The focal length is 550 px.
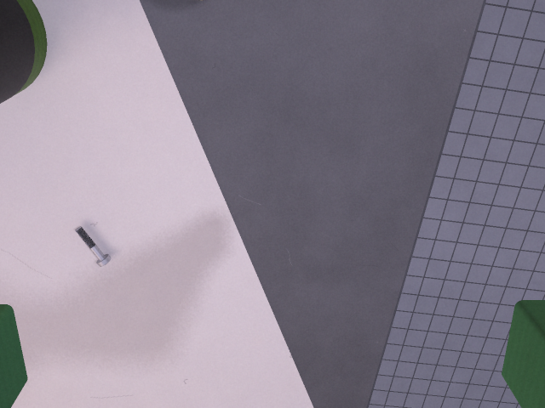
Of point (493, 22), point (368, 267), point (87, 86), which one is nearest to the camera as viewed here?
point (87, 86)

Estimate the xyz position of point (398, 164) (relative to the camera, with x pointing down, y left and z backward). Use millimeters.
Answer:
(-20, -64, -277)

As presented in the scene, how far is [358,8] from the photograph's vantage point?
245mm

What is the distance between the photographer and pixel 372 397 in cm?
148.3

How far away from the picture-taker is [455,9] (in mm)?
246

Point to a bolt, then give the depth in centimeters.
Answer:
(94, 247), 28.8 centimeters

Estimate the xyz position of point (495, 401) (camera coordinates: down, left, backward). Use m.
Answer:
(0.544, -0.612, -1.498)

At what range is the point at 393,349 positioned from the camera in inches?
55.75

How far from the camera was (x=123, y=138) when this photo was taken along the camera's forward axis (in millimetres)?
269

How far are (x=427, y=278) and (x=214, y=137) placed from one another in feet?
3.777

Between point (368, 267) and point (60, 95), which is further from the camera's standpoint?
point (368, 267)

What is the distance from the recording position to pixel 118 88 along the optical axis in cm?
25.8

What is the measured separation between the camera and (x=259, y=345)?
32.3cm

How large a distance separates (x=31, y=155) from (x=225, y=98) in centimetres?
10.1

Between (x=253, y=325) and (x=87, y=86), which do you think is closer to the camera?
(x=87, y=86)

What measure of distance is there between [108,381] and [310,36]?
0.234 m

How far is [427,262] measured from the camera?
1.306m

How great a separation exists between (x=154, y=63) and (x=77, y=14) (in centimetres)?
3.9
